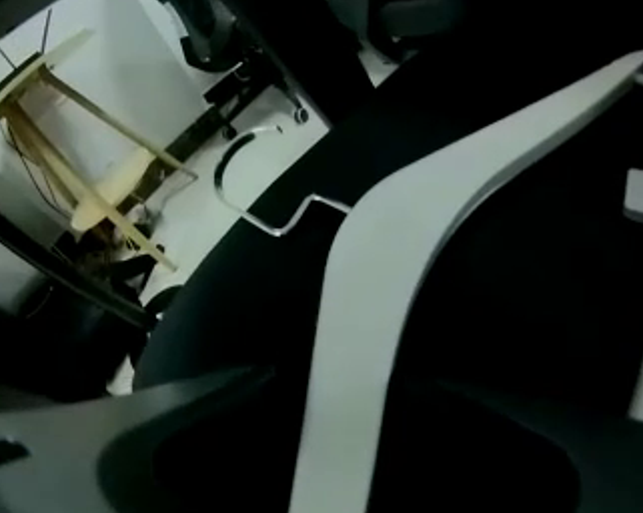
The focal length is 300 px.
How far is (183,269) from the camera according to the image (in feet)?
3.273

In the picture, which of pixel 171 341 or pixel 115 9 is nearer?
pixel 171 341

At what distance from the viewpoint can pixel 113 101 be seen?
42.72 inches

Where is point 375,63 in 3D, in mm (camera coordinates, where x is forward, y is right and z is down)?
(1255, 255, -925)

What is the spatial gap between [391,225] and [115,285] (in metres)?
1.037

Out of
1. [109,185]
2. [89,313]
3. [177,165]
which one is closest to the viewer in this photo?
[89,313]

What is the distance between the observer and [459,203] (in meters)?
0.110

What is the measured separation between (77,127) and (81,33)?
55.9cm

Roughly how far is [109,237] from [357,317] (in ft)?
5.065

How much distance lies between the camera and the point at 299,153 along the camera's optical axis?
1084 mm

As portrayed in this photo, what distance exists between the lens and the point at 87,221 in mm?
887

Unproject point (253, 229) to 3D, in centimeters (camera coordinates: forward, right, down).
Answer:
(15.8, -3.6, -1.4)

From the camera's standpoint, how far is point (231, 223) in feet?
3.364

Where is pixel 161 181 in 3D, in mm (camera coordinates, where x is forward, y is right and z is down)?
(1436, -832, -368)

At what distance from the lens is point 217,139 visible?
4.690 ft

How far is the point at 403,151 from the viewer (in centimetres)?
15.5

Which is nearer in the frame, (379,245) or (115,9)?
(379,245)

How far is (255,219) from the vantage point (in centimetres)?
16.0

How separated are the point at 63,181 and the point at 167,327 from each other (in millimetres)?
1239

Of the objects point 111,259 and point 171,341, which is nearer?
point 171,341

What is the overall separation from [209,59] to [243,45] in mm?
145

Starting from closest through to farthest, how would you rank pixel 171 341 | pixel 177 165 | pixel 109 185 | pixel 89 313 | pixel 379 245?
pixel 379 245 → pixel 171 341 → pixel 89 313 → pixel 109 185 → pixel 177 165

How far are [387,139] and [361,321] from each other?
109 mm
